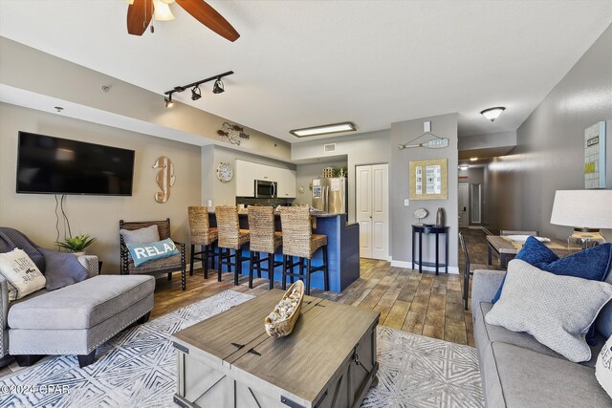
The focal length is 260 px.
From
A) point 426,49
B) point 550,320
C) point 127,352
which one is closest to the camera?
point 550,320

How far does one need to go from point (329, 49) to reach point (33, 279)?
3.24m

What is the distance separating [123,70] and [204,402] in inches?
129

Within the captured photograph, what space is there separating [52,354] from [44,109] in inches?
104

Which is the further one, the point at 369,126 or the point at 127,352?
the point at 369,126

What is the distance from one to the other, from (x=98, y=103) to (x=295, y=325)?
3.27 m

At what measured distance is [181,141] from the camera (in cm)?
449

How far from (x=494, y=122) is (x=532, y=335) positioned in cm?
471

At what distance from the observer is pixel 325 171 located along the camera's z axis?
20.4ft

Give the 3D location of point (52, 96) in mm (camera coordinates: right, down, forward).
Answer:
(-2551, -1086, 2598)

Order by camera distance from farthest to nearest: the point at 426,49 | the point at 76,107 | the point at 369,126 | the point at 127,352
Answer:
the point at 369,126 → the point at 76,107 → the point at 426,49 → the point at 127,352

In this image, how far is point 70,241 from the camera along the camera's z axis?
2.93m

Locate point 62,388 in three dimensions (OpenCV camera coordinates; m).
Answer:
(-1.57, 1.19, 1.66)

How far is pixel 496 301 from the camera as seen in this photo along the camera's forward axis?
64.6 inches

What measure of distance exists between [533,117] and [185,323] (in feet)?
18.8

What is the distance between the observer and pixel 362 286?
3.64 m

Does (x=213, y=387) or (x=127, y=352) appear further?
(x=127, y=352)

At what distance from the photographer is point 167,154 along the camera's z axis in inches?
170

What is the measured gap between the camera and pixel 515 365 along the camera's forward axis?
111 centimetres

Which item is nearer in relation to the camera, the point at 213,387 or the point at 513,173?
the point at 213,387

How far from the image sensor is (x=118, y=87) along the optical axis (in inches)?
122

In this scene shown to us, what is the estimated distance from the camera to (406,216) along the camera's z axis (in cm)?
462

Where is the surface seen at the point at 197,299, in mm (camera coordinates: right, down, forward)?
(-1332, 1173, 3172)
